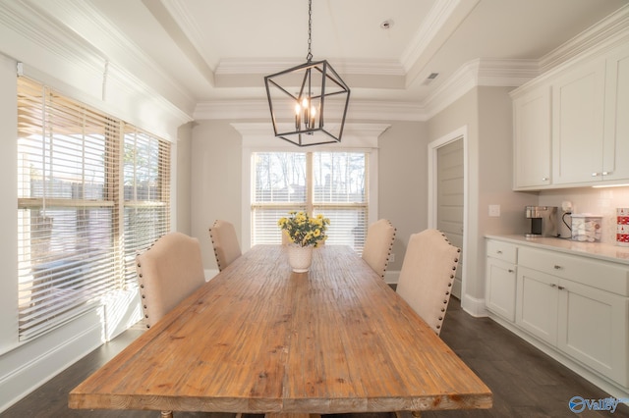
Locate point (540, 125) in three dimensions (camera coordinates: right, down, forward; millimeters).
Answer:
(2091, -779, 2654)

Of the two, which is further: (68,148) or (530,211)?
(530,211)

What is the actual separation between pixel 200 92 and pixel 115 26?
139 cm

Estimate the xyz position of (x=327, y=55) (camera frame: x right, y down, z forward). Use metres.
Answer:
(0.15, -1.74, 3.24)

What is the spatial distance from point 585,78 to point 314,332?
9.27 ft

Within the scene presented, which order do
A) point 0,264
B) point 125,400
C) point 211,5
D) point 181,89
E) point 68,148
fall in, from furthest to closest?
1. point 181,89
2. point 211,5
3. point 68,148
4. point 0,264
5. point 125,400

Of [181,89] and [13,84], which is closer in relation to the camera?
[13,84]

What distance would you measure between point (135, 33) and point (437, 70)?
9.42 feet

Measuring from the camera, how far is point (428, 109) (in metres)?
3.99

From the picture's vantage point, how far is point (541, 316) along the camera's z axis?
2266mm

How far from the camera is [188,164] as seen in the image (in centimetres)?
400

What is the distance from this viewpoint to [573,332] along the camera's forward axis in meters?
1.98

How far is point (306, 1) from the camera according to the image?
7.92 feet

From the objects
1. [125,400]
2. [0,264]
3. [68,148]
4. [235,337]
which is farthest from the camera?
[68,148]

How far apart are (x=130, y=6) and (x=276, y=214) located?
108 inches

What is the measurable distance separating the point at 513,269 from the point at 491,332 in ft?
2.02

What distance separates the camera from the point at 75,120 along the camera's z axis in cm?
214

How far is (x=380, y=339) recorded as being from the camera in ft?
2.98

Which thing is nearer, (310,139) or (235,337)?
(235,337)

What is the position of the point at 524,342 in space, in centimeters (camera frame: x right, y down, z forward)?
(179, 115, 245)

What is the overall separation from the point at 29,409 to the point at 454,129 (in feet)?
14.1

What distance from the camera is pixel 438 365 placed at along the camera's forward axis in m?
0.77

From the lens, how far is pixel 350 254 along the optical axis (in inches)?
94.9
